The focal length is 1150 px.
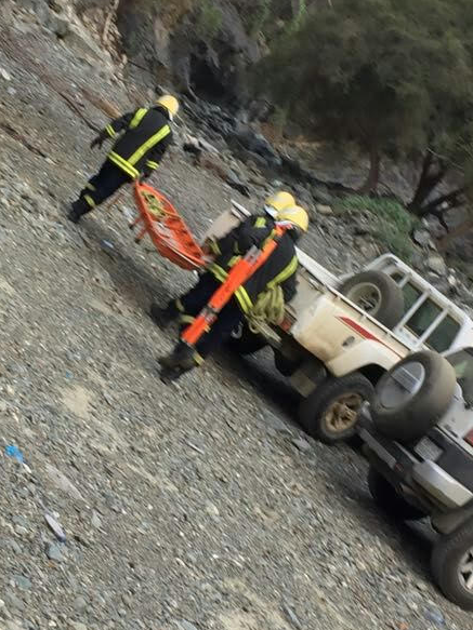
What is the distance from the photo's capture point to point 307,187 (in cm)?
3170

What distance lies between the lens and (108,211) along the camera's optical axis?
1219 cm

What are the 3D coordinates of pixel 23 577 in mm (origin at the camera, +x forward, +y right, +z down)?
(4763, -877, 1078)

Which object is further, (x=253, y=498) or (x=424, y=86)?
(x=424, y=86)

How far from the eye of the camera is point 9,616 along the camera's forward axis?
444cm

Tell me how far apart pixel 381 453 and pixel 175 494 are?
250 cm

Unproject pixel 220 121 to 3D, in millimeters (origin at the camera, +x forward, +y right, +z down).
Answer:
(36665, -521, -6253)

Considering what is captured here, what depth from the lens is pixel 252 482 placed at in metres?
8.05

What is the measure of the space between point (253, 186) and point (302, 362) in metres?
15.5

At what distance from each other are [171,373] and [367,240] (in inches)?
756

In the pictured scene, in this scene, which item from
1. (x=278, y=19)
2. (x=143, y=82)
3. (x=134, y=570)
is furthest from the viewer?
(x=278, y=19)

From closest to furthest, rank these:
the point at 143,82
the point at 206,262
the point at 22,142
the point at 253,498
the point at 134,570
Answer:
the point at 134,570 < the point at 253,498 < the point at 206,262 < the point at 22,142 < the point at 143,82

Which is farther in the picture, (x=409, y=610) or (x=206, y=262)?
(x=206, y=262)

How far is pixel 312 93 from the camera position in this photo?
116 ft

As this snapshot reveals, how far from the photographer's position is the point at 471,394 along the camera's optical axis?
8.93 m

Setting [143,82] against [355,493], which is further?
[143,82]

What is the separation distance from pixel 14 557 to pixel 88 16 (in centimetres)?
2267

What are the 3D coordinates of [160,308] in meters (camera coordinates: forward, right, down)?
(9.87, -0.65, -0.06)

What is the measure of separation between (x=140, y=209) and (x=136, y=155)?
50 cm

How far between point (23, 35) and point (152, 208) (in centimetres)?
899

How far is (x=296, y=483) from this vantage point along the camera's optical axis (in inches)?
344

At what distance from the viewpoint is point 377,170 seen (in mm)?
35196

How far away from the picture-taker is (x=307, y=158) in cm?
4230
